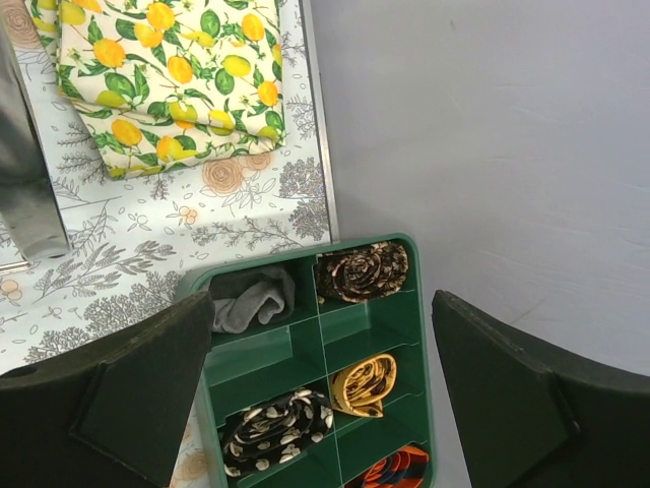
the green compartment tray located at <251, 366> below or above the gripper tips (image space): Below.
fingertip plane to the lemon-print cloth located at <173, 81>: 23.4 cm.
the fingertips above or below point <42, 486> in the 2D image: Above.
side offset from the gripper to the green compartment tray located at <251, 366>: 7.4 cm left.
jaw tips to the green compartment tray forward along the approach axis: 8.7 cm.
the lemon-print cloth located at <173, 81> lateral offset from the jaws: 12.5 cm left.
